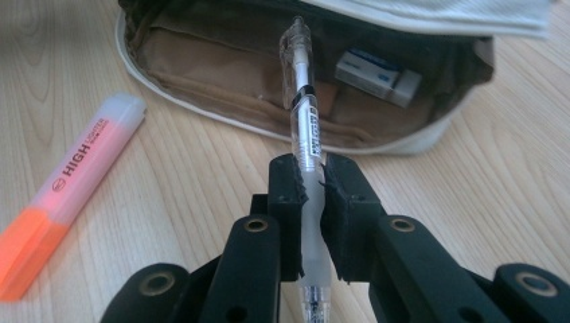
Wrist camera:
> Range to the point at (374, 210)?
About 0.072 meters.
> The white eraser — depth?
About 0.154 meters.
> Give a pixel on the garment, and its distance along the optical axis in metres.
Not in frame.
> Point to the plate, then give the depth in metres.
Not in view.
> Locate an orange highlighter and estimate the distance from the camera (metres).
(69, 193), 0.154 meters
